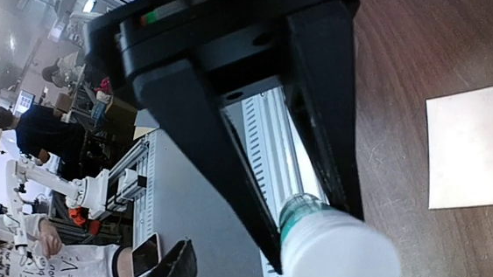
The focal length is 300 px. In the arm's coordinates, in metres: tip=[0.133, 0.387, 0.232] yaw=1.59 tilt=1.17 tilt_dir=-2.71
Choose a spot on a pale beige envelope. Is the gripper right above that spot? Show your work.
Pale beige envelope: at (482, 131)
Where the gripper would land: (432, 249)
Offset right in the image ≈ 0.077 m
Offset up in the image ≈ 0.094 m
Image right, in the arm's axes = (cos(yaw), sin(yaw)) = (cos(1.59), sin(1.59)) = (-0.019, 1.000)
Image up, in the arm's axes = (-sin(yaw), cos(yaw)) = (-1.000, -0.019)
Move = offset right · image right + offset up · image up = 0.077 · (-0.019, 1.000) + 0.094 · (-1.000, -0.019) = (-0.095, 0.075) m
Target = tip + move = (0.133, 0.387) + (-0.095, 0.075) = (0.038, 0.462) m
Length of the move = √((-0.095)² + 0.075²) = 0.121 m
Lined up (within 0.02 m)? 0.121 ≥ 0.02, so no
